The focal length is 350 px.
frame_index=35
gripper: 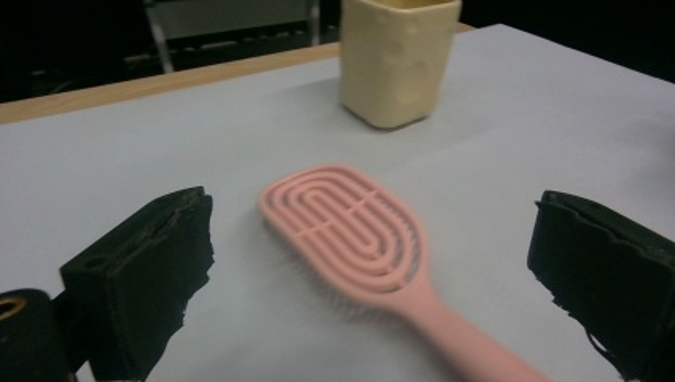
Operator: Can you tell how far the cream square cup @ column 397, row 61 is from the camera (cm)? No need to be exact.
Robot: About 29 centimeters.
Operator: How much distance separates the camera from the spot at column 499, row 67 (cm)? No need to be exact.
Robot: About 47 centimeters.
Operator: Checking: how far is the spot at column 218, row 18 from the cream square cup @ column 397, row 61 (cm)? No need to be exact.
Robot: About 159 centimeters.
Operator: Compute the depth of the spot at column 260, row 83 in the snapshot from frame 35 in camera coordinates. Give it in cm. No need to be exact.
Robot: About 41 centimeters.
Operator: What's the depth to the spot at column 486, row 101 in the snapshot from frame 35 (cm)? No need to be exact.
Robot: About 40 centimeters.
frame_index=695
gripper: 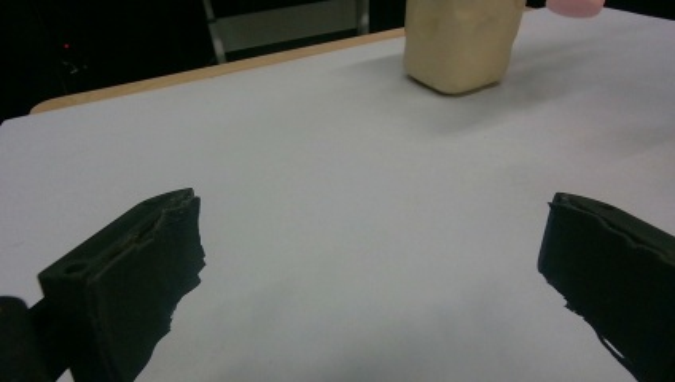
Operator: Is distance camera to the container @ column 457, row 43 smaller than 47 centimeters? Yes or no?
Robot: Yes.
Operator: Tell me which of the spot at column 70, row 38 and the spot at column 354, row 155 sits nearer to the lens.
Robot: The spot at column 354, row 155.
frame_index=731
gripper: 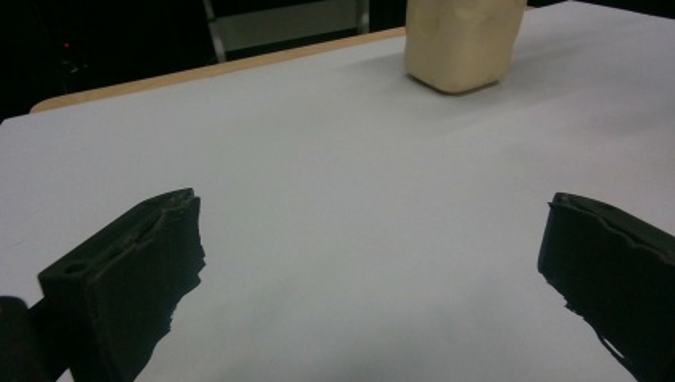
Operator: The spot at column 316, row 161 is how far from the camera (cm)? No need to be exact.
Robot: About 26 centimeters.
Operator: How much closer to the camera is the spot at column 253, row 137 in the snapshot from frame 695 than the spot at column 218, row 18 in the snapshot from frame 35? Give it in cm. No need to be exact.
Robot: 130 centimeters.
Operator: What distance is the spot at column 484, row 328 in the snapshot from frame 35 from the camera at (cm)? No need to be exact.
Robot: About 19 centimeters.
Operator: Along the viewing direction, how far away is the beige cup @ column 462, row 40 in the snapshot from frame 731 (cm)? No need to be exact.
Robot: About 29 centimeters.
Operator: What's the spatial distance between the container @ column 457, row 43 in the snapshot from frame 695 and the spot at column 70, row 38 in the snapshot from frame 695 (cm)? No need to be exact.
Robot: About 175 centimeters.
